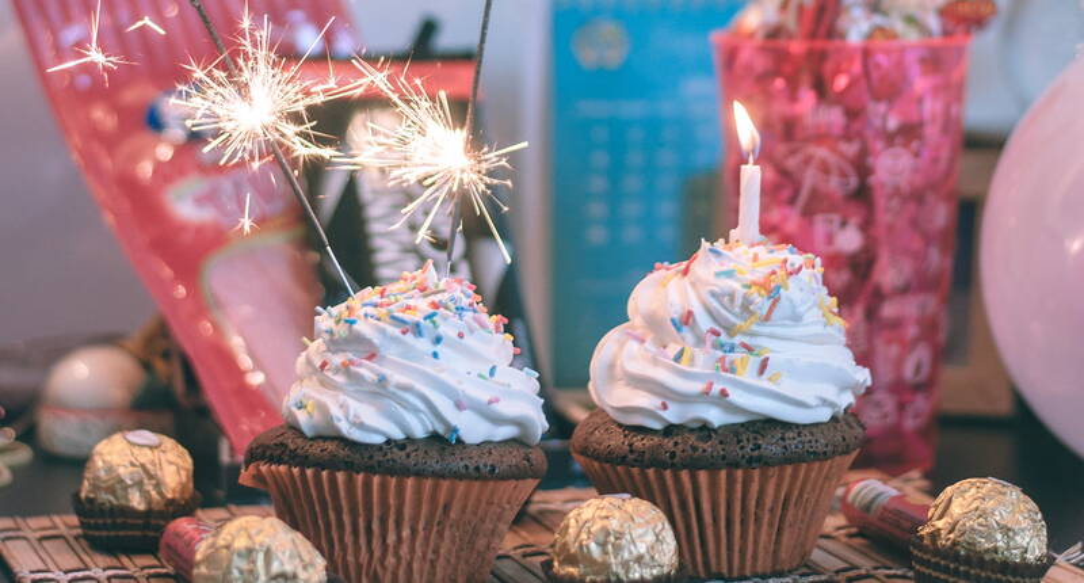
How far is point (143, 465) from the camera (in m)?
0.555
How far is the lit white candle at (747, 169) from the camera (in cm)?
55.9
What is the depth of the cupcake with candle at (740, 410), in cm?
54.3
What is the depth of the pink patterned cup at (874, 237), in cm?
65.5
